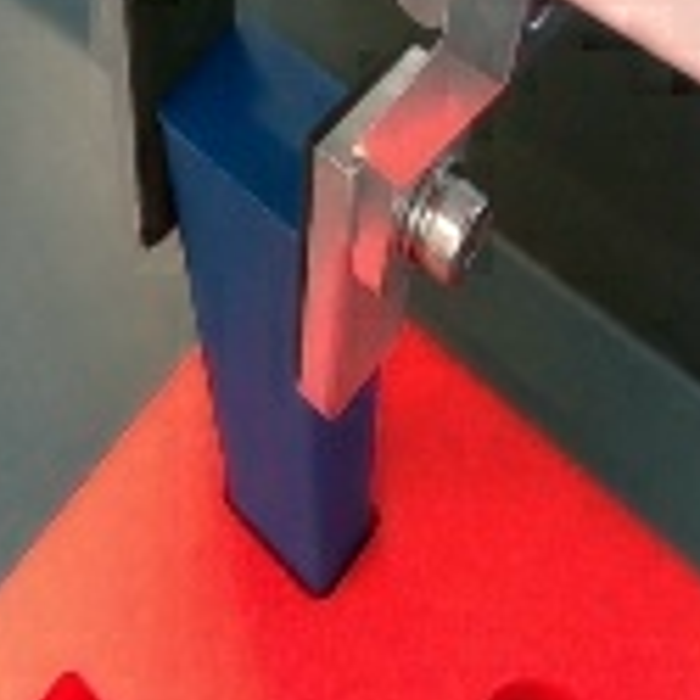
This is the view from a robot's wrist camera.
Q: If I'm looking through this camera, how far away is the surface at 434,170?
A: 116mm
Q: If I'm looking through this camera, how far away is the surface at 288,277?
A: 134mm
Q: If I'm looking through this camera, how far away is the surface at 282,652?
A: 200mm
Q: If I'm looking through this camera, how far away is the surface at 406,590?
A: 206mm
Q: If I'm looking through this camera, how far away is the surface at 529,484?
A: 218mm
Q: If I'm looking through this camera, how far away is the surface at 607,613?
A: 204mm
